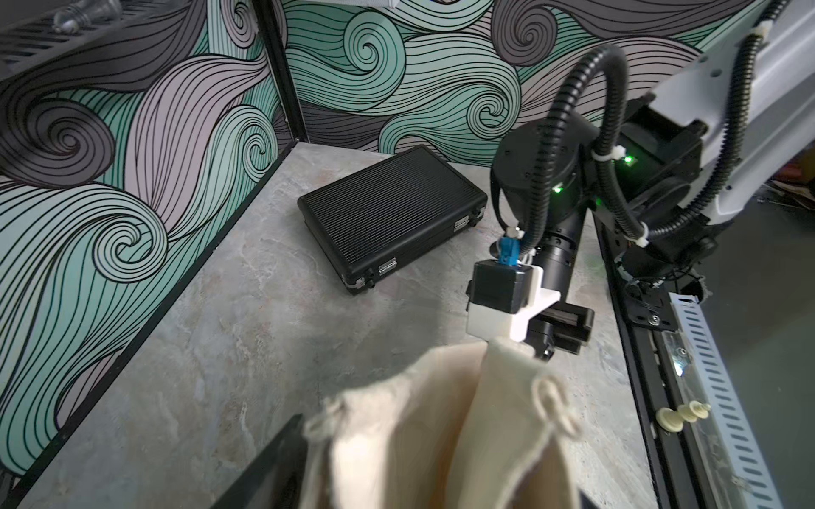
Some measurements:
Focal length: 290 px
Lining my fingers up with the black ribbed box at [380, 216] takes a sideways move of 39 mm to the left.
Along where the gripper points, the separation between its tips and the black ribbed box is 414 mm.
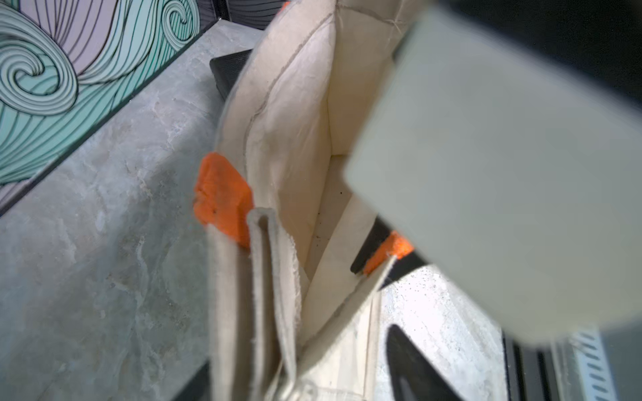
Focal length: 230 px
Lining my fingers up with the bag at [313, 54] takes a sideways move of 3 mm to the left.
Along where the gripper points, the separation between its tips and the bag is 129 mm.
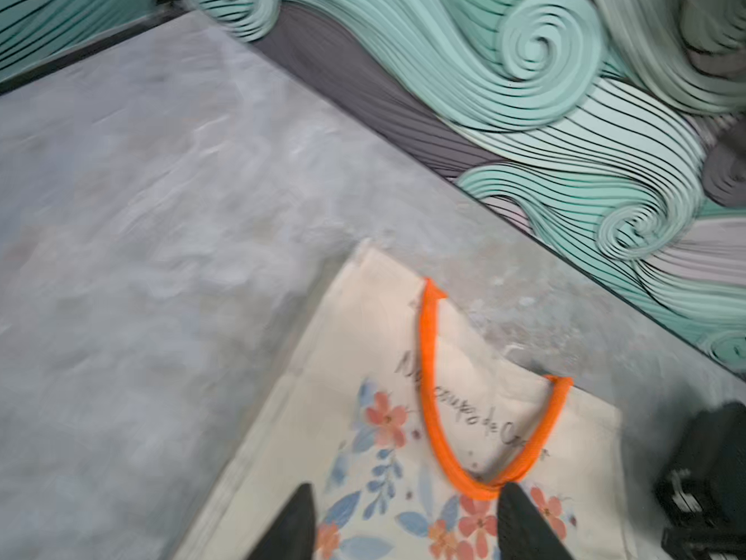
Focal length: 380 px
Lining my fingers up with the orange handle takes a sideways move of 59 mm to the right.
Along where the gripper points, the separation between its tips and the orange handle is 131 mm.
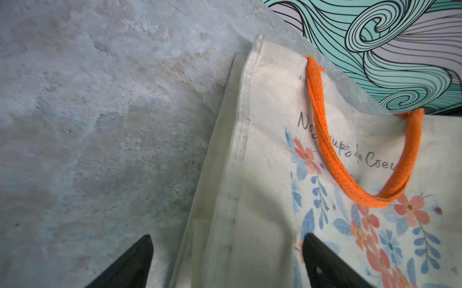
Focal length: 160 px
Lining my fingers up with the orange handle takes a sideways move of 200 mm to the right.
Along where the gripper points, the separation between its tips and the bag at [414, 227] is 79 mm.
